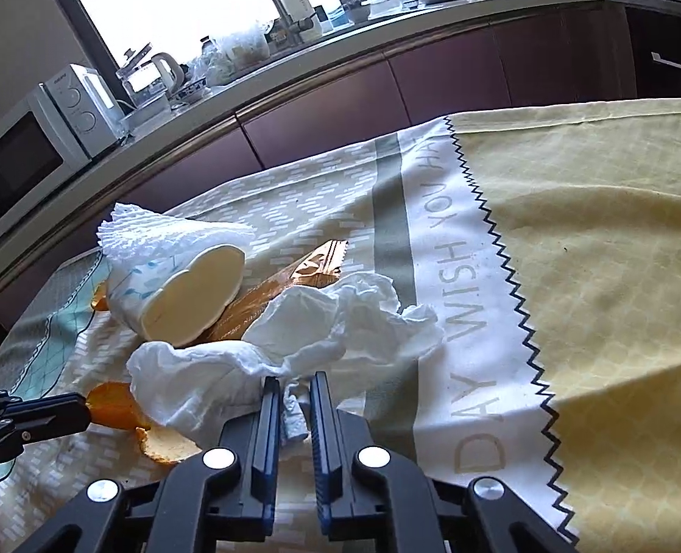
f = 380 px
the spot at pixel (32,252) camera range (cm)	57.9
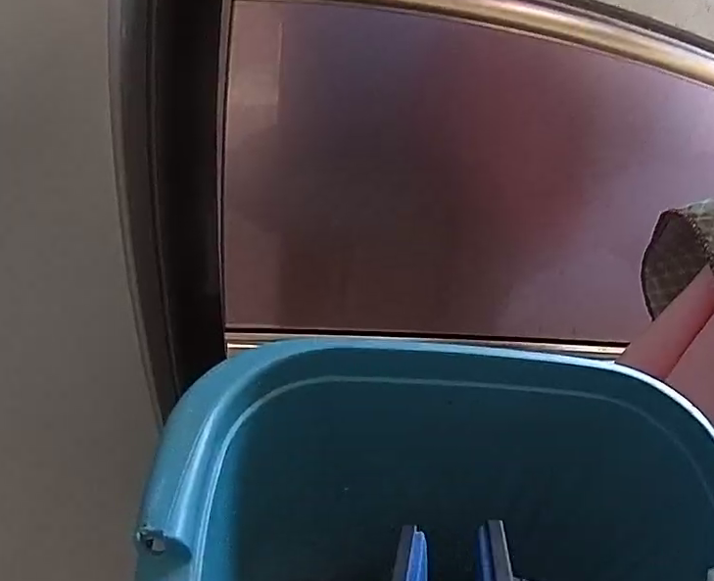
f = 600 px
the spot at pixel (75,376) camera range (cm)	45.9
